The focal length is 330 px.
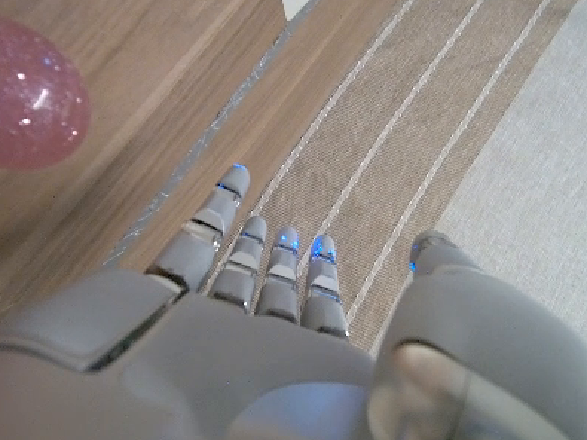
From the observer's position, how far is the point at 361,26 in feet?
1.685

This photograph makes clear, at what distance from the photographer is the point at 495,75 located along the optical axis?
25.94 inches

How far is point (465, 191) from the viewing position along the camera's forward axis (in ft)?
1.969

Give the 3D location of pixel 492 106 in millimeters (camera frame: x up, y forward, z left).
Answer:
(203, 642, -388)

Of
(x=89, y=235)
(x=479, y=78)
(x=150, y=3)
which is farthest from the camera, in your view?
(x=479, y=78)

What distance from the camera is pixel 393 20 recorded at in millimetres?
665

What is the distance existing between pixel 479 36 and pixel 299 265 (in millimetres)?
565

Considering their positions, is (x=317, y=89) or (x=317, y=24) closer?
(x=317, y=24)

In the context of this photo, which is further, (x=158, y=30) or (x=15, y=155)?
(x=158, y=30)

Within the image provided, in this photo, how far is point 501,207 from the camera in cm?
59.8

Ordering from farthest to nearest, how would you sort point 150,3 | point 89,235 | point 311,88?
point 311,88 > point 89,235 > point 150,3

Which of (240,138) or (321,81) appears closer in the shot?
(240,138)

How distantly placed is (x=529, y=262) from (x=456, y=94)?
1.051 ft

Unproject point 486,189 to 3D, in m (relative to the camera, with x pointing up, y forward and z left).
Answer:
(0.051, 0.603, -0.358)

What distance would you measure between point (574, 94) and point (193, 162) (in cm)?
77.7

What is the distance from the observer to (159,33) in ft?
0.582

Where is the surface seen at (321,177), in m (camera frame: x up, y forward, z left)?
(0.067, 0.586, -0.051)

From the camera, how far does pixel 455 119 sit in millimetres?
631

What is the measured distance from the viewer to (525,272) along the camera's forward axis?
0.574 meters

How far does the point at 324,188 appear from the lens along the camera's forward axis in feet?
1.911

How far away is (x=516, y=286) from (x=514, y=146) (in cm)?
24.7

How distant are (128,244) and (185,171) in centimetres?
6.9

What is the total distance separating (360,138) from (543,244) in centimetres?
37.9
